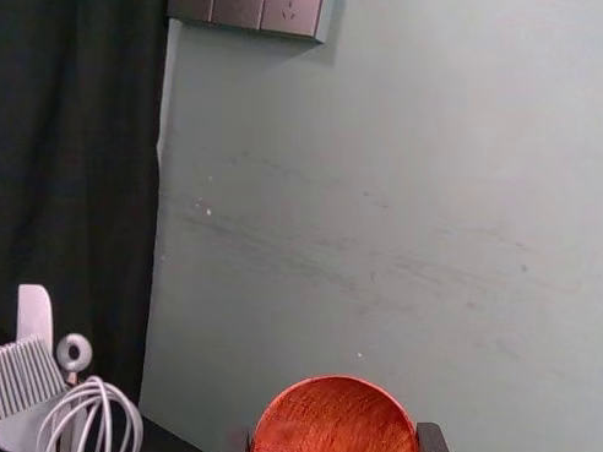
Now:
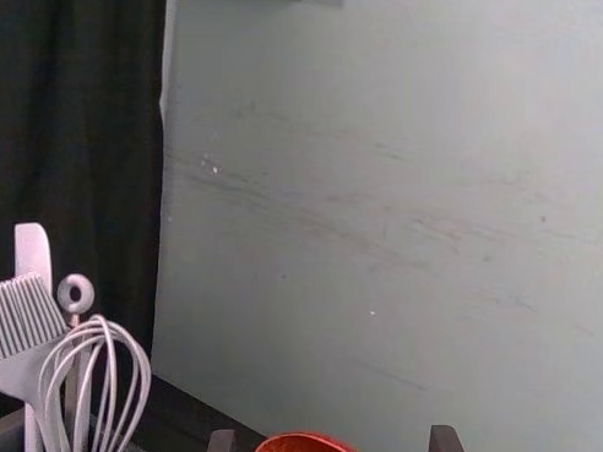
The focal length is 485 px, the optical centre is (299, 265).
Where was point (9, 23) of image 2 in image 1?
[15, 74]
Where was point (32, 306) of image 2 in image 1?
[34, 367]
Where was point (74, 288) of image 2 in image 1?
[73, 347]
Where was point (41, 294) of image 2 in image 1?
[42, 355]
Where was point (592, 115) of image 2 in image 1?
[567, 172]
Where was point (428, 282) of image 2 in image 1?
[414, 326]
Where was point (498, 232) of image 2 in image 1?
[480, 279]
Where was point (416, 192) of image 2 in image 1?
[402, 239]
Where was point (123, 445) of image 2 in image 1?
out of view
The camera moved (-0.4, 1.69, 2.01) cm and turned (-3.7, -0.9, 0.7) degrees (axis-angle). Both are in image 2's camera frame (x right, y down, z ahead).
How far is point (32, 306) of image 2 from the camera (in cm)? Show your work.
Same point in image 1: (34, 367)
Lens distortion: small
Without the rotation = (34, 367) rotated by (3.7, 0.9, -0.7) degrees = (48, 337)
Parallax in y = 337 - 306 = 31 px
Pixels from centre = 337 - 265 = 72 px
Depth = (focal length × move down - pixels from centre × move ahead) / parallax = (485 × 1.69 - 72 × 2.01) / 31 = (819.65 - 144.72) / 31 = 674.93 / 31 = 21.8 cm
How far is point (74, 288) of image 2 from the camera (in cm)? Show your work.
Same point in image 1: (73, 347)
Lens distortion: small
Without the rotation = (73, 347) rotated by (3.7, 0.9, -0.7) degrees = (85, 317)
Parallax in y = 317 - 288 = 29 px
Pixels from centre = 317 - 265 = 52 px
Depth = (focal length × move down - pixels from centre × move ahead) / parallax = (485 × 1.69 - 52 × 2.01) / 29 = (819.65 - 104.52) / 29 = 715.13 / 29 = 24.7 cm
